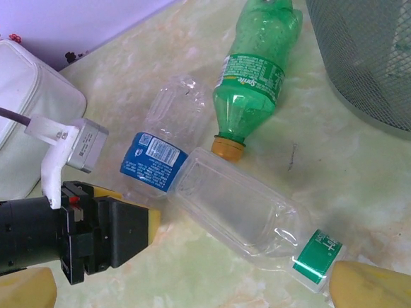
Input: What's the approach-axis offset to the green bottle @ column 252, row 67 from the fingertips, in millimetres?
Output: around 191 millimetres
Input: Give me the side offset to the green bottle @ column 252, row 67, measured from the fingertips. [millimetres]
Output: right 56 millimetres
